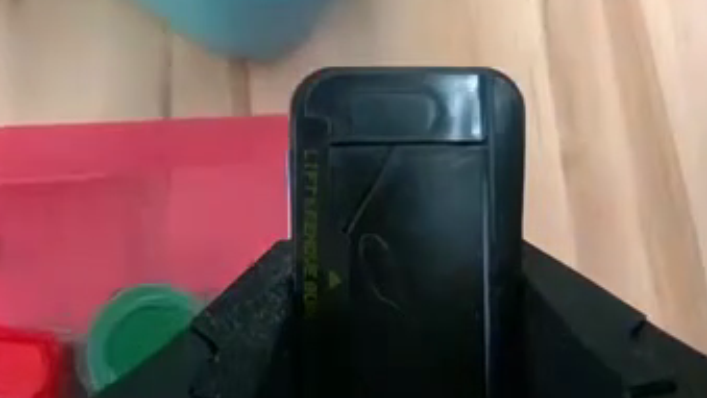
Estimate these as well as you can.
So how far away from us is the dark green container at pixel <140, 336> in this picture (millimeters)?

232 millimeters

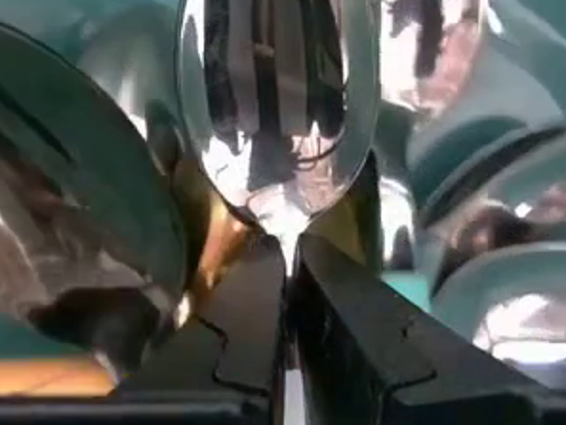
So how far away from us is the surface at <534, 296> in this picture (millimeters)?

123 millimeters

